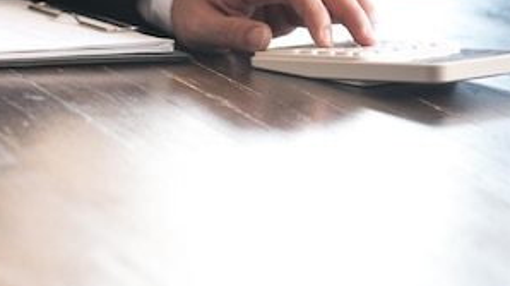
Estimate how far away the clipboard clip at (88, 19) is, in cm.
147.3
